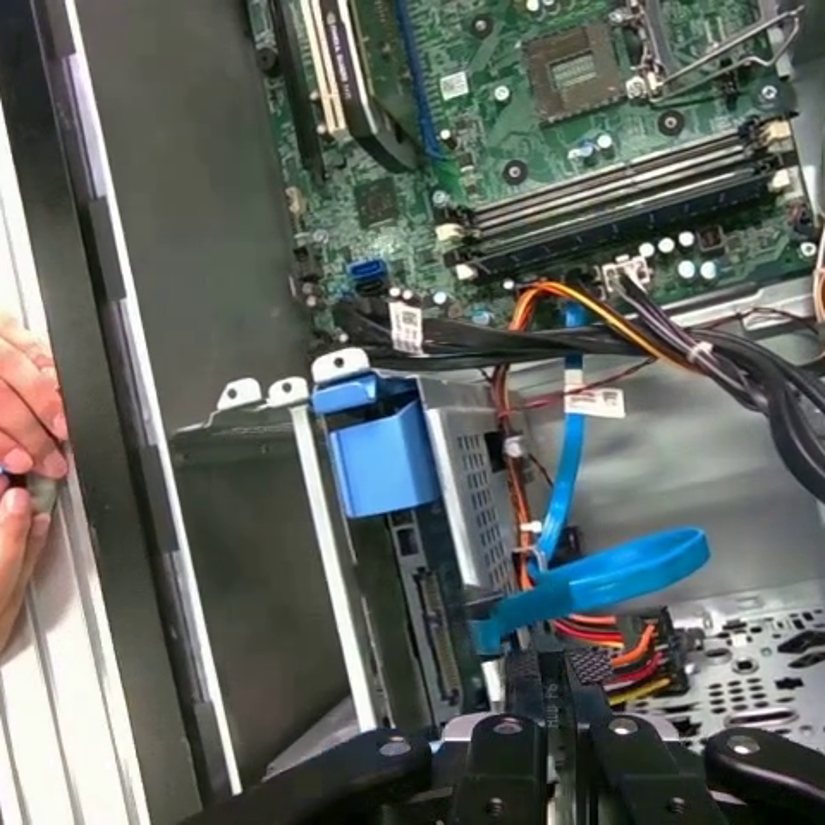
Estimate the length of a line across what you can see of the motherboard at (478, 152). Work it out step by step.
Actual span ~ 24.8 cm
Edges: (283, 171), (788, 124)
Apparent span = sqrt((788 - 283)**2 + (171 - 124)**2) = 507 px
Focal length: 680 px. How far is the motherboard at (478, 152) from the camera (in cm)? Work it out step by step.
Depth = focal length * actual span / apparent span = 680 * 24.8 / 507 = 33.3 cm
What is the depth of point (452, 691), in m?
0.199
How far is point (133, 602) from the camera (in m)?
0.196
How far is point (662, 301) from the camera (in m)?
0.317
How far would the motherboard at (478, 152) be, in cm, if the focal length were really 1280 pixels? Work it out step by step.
Depth = focal length * actual span / apparent span = 1280 * 24.8 / 507 = 62.6 cm
